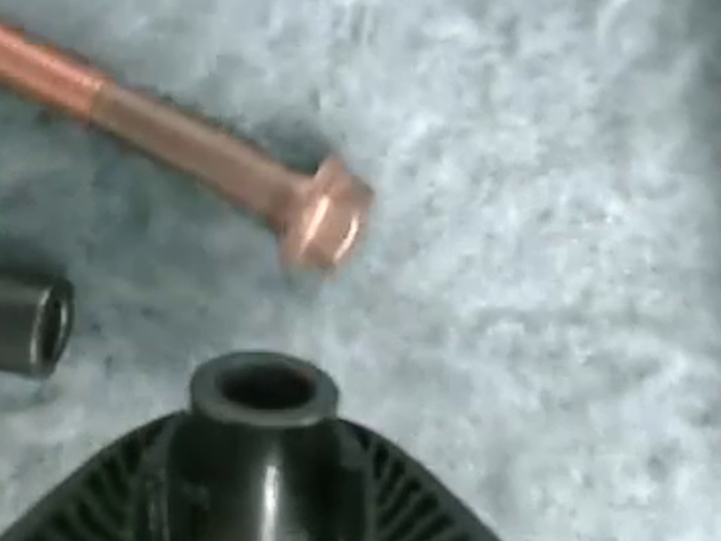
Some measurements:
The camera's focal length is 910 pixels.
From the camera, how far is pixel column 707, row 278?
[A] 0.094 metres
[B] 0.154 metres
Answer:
B
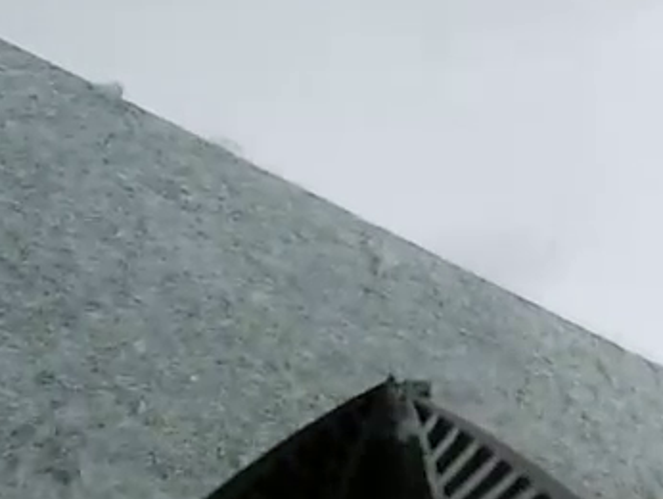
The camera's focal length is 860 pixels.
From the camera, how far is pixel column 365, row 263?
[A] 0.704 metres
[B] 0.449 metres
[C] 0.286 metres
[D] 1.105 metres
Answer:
B
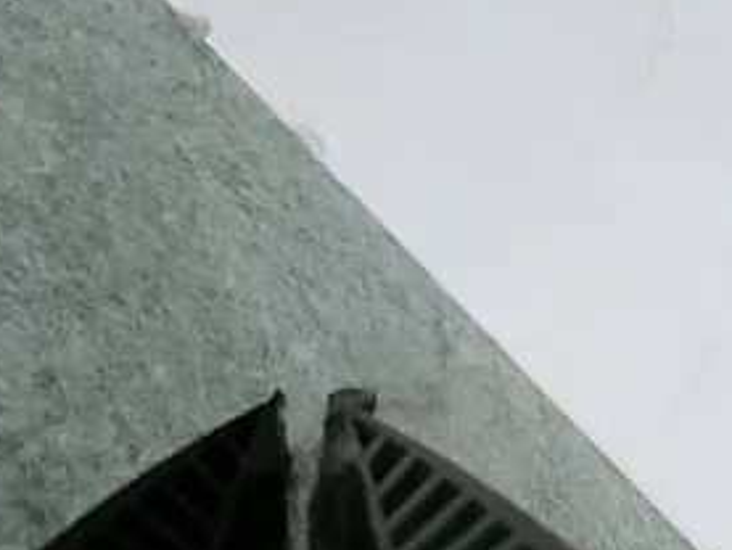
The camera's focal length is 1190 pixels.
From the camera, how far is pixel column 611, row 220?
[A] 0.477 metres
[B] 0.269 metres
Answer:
A
